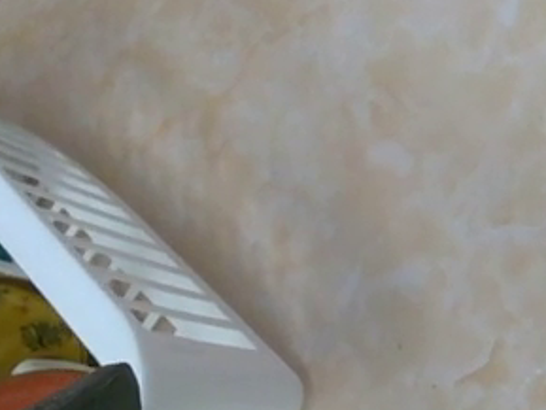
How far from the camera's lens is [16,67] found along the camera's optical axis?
551mm

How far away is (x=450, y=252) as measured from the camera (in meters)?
0.351

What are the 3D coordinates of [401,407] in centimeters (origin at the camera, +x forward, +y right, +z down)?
(34.9, 5.6, 8.8)

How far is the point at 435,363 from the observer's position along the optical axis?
34.5cm

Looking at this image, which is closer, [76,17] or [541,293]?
[541,293]

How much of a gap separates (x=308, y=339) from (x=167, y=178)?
128 millimetres

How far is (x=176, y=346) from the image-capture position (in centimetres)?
28.3

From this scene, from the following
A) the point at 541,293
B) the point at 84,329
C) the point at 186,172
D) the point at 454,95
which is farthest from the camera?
the point at 186,172

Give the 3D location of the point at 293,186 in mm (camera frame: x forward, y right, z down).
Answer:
(408, 12, -9)

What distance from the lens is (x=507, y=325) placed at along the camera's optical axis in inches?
12.95

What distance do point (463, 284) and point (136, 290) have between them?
5.31 inches

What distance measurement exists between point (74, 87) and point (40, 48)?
0.045 meters

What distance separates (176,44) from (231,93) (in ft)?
0.173

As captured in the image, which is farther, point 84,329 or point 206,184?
point 206,184

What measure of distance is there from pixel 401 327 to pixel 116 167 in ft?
0.669

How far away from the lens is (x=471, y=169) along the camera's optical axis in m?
0.353

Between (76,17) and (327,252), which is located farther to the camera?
(76,17)

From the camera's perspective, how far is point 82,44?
0.519 m

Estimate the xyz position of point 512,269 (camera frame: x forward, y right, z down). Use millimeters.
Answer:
(333, 101, 27)

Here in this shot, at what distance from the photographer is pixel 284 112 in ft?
1.380

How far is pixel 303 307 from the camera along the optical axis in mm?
390

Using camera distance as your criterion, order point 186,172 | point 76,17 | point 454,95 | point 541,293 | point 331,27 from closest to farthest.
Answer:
1. point 541,293
2. point 454,95
3. point 331,27
4. point 186,172
5. point 76,17

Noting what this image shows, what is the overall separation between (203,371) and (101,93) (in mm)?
253
